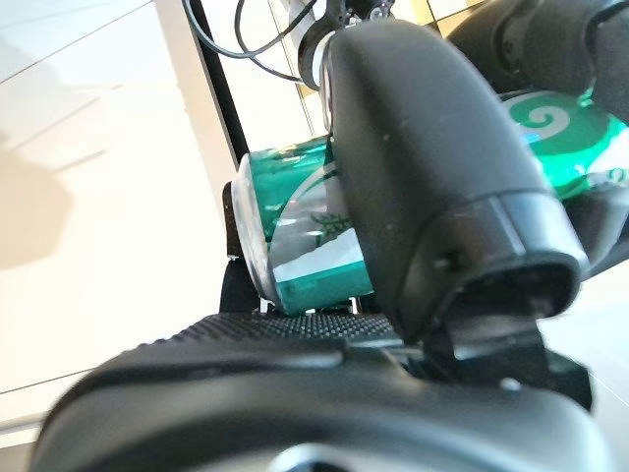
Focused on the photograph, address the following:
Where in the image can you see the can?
(300, 231)

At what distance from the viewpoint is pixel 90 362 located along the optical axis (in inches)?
14.42

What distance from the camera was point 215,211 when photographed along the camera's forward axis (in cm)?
34.6

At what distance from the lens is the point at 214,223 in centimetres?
34.6

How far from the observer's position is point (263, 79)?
0.33m
